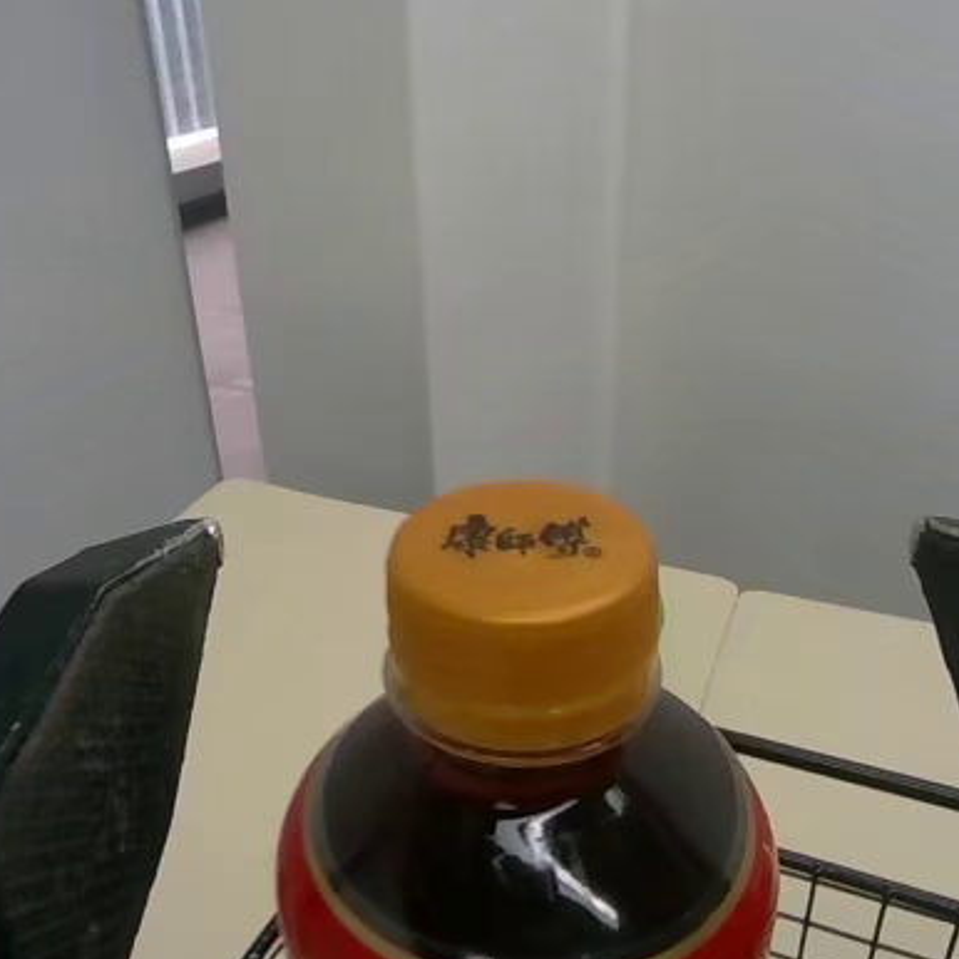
**Jaw opening for the cap?**
2.4 cm

